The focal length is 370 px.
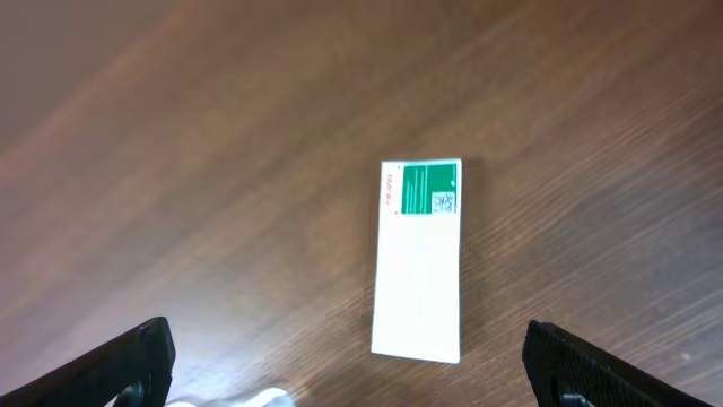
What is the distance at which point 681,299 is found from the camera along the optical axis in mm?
203

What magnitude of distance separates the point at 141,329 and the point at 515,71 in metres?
0.27

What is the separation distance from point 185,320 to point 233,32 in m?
0.27

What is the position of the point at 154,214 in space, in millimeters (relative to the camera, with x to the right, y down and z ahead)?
(-183, 11, 327)

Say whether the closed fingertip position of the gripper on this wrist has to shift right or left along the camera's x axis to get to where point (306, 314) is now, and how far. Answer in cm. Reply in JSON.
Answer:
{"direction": "left", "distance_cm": 3.7}

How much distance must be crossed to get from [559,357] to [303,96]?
0.28m

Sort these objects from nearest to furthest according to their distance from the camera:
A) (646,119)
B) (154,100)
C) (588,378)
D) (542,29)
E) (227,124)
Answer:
1. (588,378)
2. (646,119)
3. (542,29)
4. (227,124)
5. (154,100)

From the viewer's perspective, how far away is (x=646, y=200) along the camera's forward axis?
0.22m

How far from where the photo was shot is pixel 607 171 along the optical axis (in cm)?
23.0

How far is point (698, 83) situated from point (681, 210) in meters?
0.08

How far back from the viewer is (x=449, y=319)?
0.21 m

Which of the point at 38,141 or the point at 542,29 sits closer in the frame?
the point at 542,29

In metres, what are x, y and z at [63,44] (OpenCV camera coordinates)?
(-0.344, -0.184, 0.425)

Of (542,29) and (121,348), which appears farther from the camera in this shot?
(542,29)

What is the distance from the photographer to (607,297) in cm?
21.3

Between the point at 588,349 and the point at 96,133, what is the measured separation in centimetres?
44.9

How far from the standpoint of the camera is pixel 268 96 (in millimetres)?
323

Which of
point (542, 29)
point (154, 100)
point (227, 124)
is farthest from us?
point (154, 100)

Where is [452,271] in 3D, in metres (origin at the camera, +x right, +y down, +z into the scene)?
(0.055, 0.041, 0.214)

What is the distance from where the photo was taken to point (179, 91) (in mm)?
357

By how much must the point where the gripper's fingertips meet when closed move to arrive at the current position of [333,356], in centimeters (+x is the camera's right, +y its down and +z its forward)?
(-1.6, 7.1, 15.5)

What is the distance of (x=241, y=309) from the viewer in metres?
0.28

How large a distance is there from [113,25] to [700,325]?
1.882 ft

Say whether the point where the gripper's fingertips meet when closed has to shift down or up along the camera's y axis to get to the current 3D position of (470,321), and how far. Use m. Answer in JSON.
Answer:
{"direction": "down", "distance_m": 0.040}

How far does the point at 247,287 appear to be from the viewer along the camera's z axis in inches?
11.08

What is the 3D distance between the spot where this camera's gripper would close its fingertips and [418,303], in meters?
0.13
